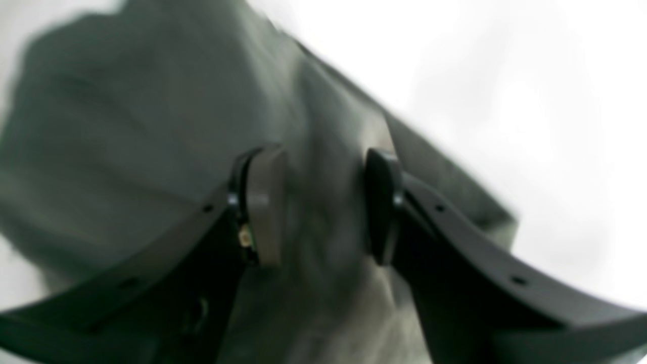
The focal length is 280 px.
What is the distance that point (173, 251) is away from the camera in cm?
6.5

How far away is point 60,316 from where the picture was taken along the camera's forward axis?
4.6 centimetres

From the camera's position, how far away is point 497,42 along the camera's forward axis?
152 mm

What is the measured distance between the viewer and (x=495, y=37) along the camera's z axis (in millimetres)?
152

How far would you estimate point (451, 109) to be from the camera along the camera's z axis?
15.6 centimetres
